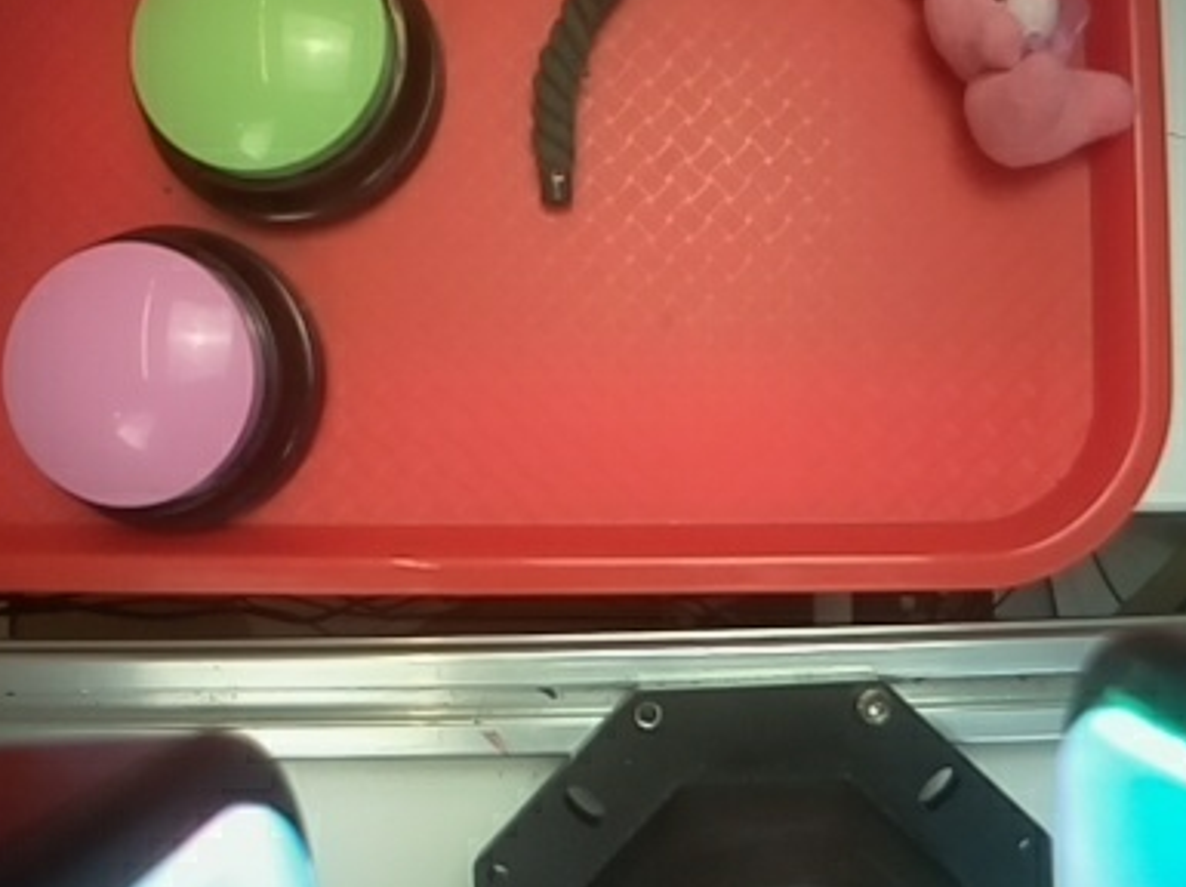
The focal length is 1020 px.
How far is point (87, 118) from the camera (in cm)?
29.6
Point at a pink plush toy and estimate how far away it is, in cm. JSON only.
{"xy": [1002, 20], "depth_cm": 27.4}
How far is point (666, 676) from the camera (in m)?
0.288
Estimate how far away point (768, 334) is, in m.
0.300
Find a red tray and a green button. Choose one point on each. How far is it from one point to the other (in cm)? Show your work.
Red tray: at (811, 349), depth: about 30.1 cm
Green button: at (263, 26), depth: about 26.4 cm
Offset in the image plane: about 17.0 cm
Depth offset = 30.1 - 26.4 = 3.7 cm
Straight-line distance = sqrt(offset in the image plane^2 + depth offset^2) = sqrt(17.0^2 + 3.7^2) = 17.4 cm
